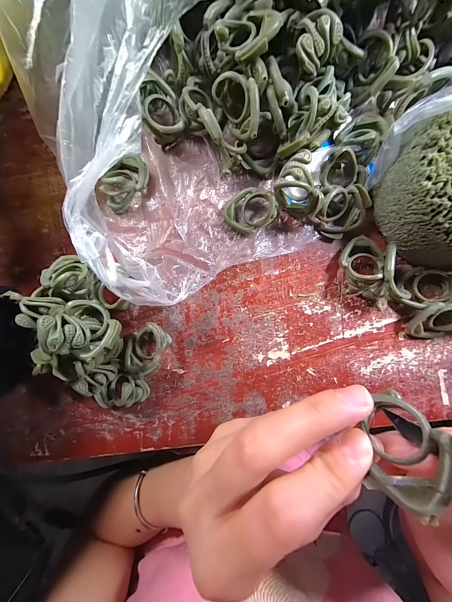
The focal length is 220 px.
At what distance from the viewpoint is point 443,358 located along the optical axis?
0.170 metres

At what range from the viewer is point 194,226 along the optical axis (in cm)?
16.4

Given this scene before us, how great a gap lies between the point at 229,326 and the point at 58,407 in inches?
5.94

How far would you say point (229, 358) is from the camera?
0.562ft

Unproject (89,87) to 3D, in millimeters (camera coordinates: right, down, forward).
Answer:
(-65, -102, 105)

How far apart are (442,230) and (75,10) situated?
7.97 inches

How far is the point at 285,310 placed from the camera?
0.553ft

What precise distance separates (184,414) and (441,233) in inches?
8.33

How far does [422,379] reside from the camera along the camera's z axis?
17.1 centimetres

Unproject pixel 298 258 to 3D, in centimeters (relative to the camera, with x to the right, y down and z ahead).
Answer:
(5.5, -3.2, 16.6)

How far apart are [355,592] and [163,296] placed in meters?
0.228

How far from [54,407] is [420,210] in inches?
11.45

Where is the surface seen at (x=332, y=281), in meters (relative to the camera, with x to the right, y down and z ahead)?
(0.081, -0.015, 0.167)

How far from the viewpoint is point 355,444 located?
86 mm

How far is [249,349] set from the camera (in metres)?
0.171

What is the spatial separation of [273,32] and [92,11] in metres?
0.092

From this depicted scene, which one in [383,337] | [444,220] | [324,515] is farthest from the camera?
[383,337]

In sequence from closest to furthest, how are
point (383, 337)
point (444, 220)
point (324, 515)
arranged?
point (324, 515), point (444, 220), point (383, 337)

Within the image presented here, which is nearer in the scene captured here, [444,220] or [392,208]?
[444,220]

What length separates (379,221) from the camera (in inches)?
6.27

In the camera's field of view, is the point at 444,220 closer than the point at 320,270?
Yes

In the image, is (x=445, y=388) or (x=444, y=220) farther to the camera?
(x=445, y=388)

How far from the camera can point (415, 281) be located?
0.160 meters
